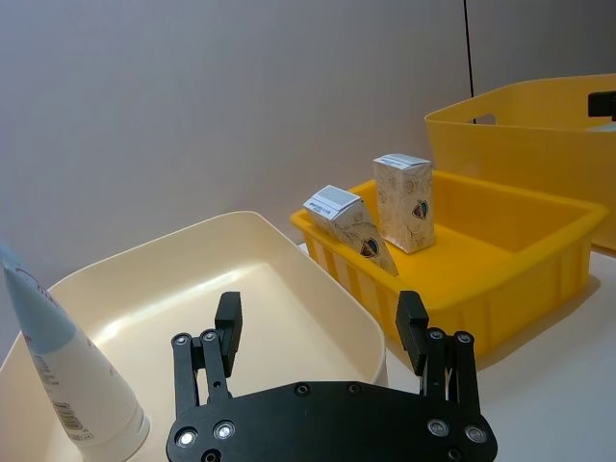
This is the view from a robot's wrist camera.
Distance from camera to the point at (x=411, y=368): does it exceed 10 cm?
yes
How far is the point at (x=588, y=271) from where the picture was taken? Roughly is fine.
33 cm
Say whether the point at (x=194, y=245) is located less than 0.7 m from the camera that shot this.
yes
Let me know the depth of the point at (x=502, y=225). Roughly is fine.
38 cm
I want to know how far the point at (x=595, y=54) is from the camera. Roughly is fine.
65 cm
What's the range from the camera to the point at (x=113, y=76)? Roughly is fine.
39 cm
